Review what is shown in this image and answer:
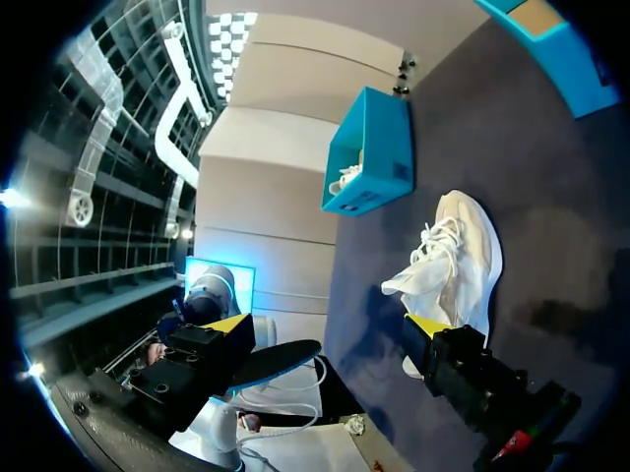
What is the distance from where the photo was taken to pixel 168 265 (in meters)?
5.744

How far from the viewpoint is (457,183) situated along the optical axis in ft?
1.060

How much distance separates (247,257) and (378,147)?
1.733 metres

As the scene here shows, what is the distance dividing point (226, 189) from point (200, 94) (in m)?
5.720

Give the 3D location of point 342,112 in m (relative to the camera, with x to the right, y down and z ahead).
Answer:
(0.151, -1.431, 1.970)

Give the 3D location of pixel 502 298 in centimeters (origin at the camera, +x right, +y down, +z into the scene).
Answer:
(24.6, 8.0, 20.8)

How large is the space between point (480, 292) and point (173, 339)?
0.303 meters

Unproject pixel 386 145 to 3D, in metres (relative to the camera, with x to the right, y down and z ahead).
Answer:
(0.139, -0.232, 0.445)

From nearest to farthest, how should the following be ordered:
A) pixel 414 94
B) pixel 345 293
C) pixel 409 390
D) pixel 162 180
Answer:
pixel 409 390, pixel 414 94, pixel 345 293, pixel 162 180

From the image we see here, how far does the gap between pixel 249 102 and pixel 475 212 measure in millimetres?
2324

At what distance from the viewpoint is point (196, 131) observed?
509.5 centimetres

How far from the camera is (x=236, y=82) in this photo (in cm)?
155.5

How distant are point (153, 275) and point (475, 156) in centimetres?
779.2

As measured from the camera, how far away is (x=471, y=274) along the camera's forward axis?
0.219 m

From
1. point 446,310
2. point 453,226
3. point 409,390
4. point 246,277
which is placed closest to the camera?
point 446,310

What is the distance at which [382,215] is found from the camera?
1.973ft

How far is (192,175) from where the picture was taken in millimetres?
5331

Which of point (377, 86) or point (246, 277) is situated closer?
point (246, 277)

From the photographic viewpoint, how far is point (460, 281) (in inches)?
8.32

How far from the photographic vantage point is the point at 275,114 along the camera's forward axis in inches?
72.24

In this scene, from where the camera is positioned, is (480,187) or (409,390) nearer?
(480,187)

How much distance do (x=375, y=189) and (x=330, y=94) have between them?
6.475 feet

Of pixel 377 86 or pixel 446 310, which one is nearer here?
pixel 446 310
